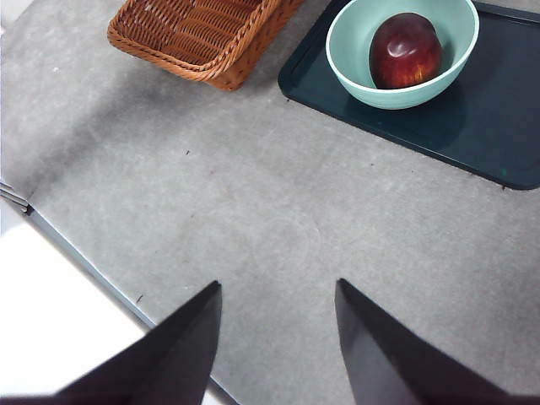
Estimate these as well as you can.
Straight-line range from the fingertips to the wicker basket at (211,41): 407 millimetres.
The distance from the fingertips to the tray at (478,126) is 274 millimetres.
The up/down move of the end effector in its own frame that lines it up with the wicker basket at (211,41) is 85 millimetres up.
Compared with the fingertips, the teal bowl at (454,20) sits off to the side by 148 millimetres right.
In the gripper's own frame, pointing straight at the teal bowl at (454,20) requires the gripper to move up.
